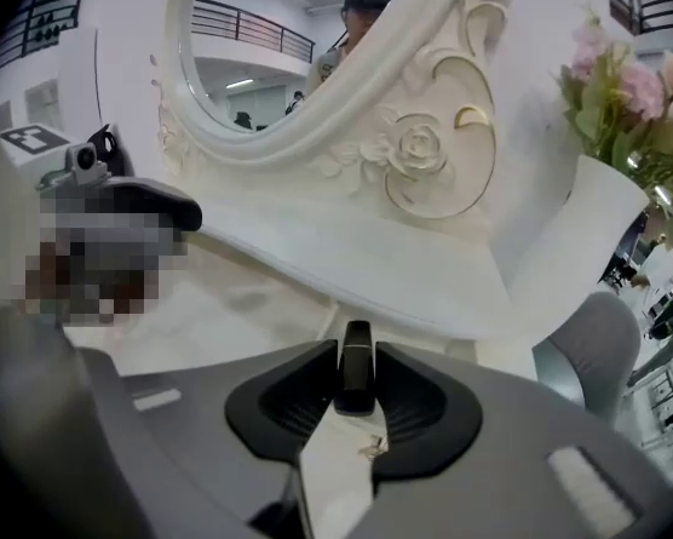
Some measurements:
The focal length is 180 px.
Out of point (325, 268) and point (436, 241), the one further from the camera is point (436, 241).
In this image, point (280, 130) is behind point (456, 110) by roughly 0.076 metres.
The distance from point (325, 268) to point (251, 183) is 0.222 metres.
